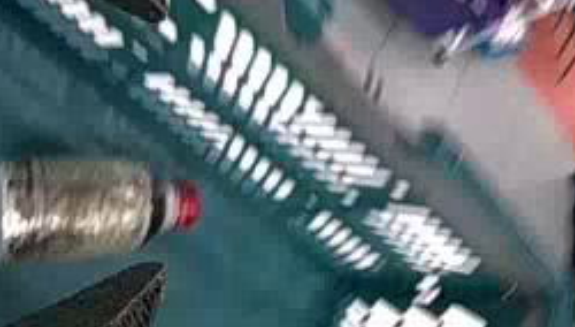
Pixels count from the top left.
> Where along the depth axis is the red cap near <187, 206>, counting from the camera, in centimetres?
about 42.9 centimetres
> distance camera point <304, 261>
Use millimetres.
about 506 millimetres
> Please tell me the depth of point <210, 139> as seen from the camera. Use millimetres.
about 414 millimetres
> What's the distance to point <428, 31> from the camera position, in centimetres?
about 172.6 centimetres
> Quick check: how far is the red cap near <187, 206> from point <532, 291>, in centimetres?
about 27.6 centimetres
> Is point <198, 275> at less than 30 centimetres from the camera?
no
